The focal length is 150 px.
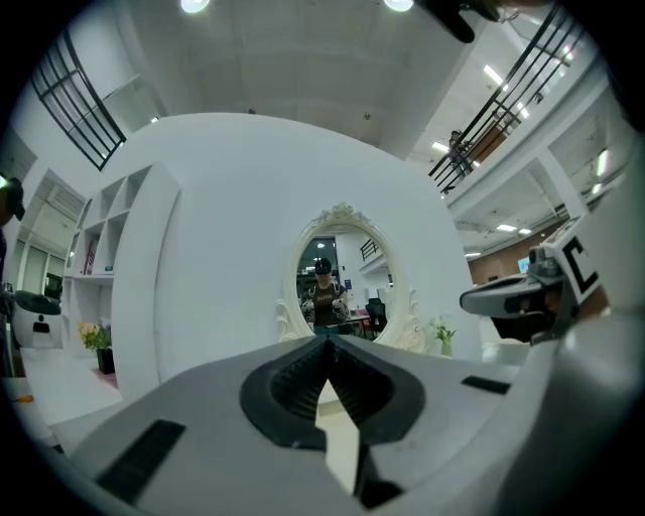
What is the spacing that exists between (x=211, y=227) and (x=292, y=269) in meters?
0.49

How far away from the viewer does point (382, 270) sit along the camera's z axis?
0.71m

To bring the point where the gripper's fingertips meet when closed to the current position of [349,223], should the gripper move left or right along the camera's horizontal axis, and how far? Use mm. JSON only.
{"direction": "right", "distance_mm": 110}

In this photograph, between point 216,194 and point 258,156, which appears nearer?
point 216,194

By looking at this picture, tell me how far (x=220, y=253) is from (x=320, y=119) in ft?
16.52

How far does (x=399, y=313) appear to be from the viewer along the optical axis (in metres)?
0.61

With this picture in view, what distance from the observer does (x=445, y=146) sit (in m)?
4.08

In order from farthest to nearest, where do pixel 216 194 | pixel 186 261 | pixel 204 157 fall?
pixel 204 157 > pixel 216 194 > pixel 186 261

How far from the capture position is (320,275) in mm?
667

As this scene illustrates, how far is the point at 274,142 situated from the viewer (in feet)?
2.95

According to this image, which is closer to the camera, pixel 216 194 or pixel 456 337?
pixel 456 337

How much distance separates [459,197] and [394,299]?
316.1 cm

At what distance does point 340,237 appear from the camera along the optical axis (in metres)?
0.73

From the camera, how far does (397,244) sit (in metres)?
0.73

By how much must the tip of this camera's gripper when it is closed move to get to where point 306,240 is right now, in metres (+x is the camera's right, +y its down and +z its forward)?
(-0.085, -0.135, 0.545)

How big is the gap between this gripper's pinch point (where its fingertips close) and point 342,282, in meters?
0.57

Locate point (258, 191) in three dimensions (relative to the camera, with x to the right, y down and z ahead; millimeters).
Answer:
(-359, -364, 747)

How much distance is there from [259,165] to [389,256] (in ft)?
3.01

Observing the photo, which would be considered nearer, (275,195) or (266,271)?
(266,271)

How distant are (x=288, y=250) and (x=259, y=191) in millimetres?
388

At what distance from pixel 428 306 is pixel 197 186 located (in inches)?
58.12

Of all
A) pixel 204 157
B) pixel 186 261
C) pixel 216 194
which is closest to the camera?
pixel 186 261

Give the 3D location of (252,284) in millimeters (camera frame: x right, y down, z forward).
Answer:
(-307, 110, 605)

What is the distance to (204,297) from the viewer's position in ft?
1.84

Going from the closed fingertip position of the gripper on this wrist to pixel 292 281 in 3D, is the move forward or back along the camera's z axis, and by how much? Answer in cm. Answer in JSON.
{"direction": "forward", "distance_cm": 49.0}

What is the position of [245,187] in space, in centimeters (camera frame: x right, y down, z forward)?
(-44.4, -39.9, 74.9)

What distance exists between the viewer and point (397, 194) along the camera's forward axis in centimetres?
86.1
